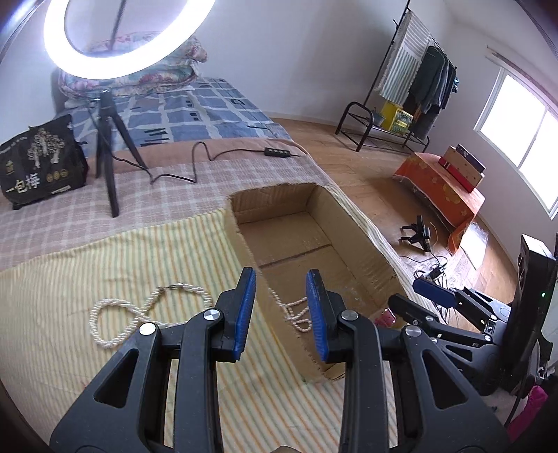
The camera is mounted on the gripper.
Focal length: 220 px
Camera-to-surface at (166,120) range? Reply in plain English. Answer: Looks like 582 millimeters.
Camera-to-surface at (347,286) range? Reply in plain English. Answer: Looks like 300 millimeters.
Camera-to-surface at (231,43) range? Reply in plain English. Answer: Looks like 1080 millimeters.
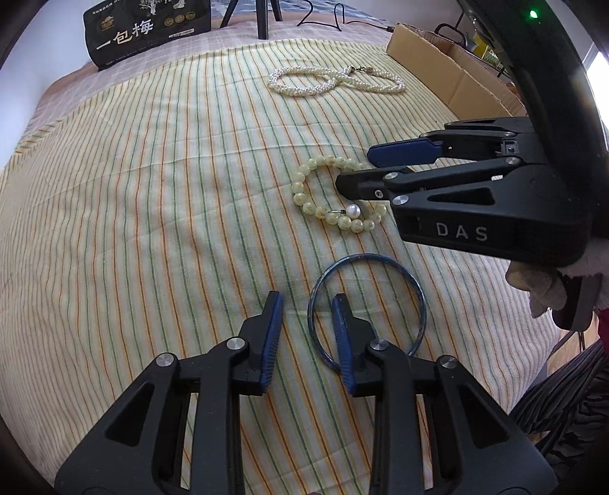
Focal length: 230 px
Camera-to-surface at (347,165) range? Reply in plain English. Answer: Looks like 153 millimeters.
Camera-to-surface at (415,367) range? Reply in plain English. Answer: Looks like 67 millimeters.
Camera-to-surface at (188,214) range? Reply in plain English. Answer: Looks like 126 millimeters.
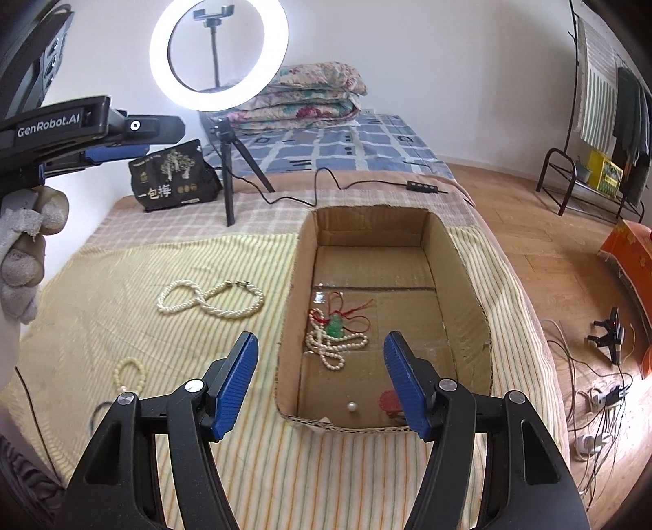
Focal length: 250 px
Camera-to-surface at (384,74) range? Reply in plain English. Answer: Looks like 1142 millimeters.
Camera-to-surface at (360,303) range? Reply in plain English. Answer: Looks like 284 millimeters.
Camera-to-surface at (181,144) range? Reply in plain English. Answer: Looks like 434 millimeters.
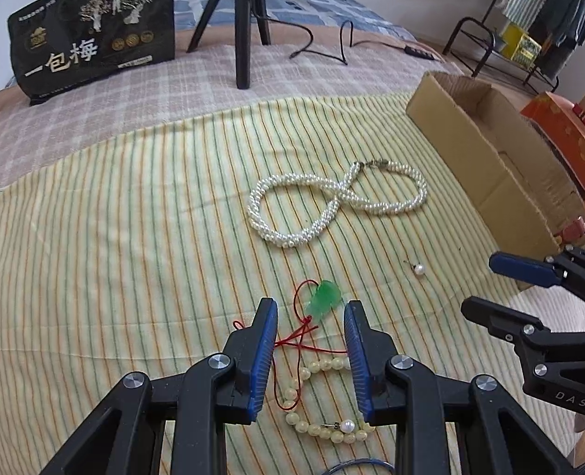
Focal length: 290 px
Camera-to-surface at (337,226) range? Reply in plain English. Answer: Looks like 209 millimeters.
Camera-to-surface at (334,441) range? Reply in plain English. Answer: Looks like 134 millimeters.
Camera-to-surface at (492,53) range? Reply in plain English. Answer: Looks like 1253 millimeters.
